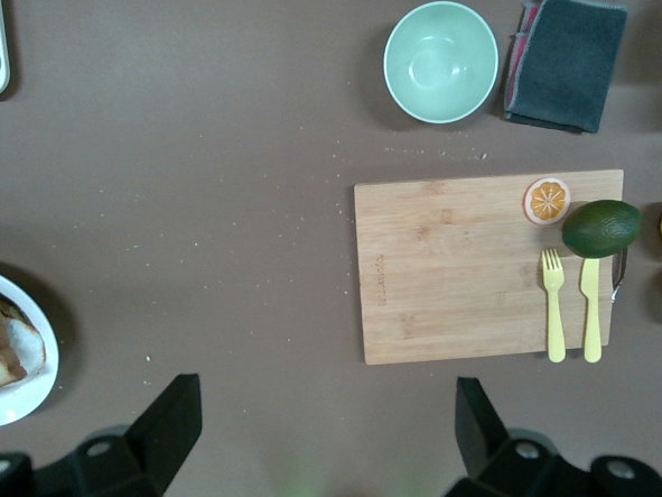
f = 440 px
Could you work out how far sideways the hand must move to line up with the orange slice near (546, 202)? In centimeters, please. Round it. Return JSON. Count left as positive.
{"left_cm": -24}
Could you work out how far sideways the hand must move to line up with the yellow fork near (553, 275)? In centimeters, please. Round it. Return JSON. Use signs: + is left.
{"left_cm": -25}
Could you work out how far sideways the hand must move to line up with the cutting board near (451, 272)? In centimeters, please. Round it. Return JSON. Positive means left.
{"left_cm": -13}
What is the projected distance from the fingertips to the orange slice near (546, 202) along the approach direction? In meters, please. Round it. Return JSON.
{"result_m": 0.36}
